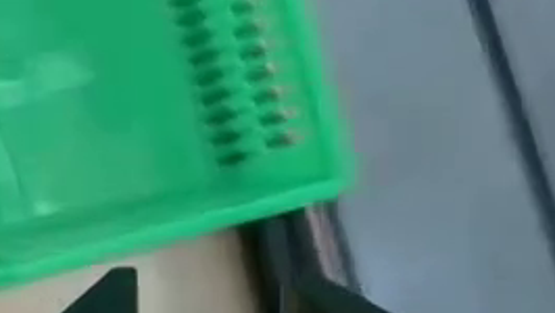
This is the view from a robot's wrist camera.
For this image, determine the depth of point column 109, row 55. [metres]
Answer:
0.220m
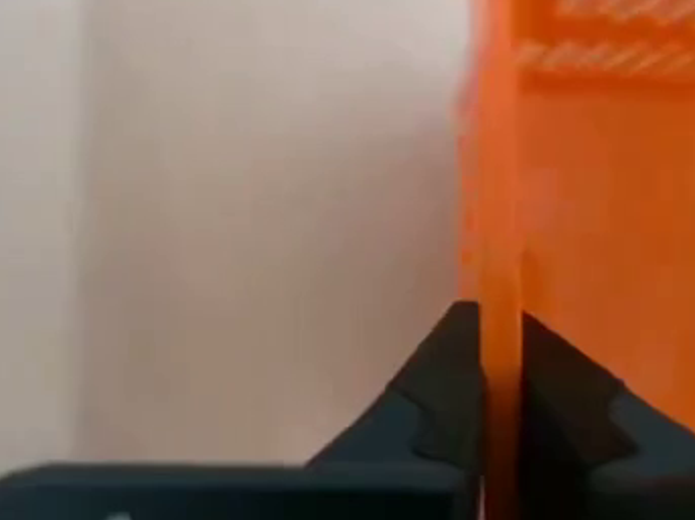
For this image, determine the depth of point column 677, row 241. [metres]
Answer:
0.160m
